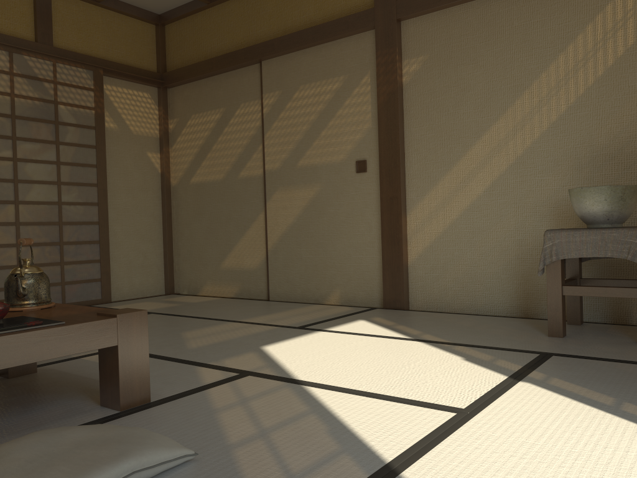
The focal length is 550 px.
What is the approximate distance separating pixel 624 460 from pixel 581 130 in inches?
102

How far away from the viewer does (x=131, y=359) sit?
2.02 metres

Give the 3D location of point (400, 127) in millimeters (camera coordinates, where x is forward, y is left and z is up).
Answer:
(4227, -632, 856)

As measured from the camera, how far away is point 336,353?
111 inches

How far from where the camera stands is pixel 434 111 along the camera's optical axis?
4.11 meters

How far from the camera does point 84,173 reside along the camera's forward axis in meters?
5.15

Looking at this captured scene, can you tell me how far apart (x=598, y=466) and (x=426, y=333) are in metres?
1.84

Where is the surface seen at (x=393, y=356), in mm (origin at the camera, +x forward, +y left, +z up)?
(2692, -366, -575)

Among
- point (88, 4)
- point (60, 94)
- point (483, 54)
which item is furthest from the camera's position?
point (88, 4)

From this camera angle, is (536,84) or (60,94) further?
(60,94)

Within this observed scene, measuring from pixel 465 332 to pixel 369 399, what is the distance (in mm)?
1396

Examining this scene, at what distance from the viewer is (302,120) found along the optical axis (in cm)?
487

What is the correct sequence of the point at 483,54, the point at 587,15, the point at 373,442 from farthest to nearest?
the point at 483,54 → the point at 587,15 → the point at 373,442

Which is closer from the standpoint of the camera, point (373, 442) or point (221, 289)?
point (373, 442)

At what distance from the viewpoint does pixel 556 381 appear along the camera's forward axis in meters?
2.18

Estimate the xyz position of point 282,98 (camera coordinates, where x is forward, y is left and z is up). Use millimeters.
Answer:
(4999, 324, 1271)

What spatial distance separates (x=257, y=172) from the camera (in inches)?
207

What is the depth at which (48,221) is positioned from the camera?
4.87 metres

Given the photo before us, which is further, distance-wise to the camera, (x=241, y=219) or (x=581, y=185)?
(x=241, y=219)

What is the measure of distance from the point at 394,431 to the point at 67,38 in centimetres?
495

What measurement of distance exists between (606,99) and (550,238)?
42.7 inches

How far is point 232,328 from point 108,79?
3232 millimetres

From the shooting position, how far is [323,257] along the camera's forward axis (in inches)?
188
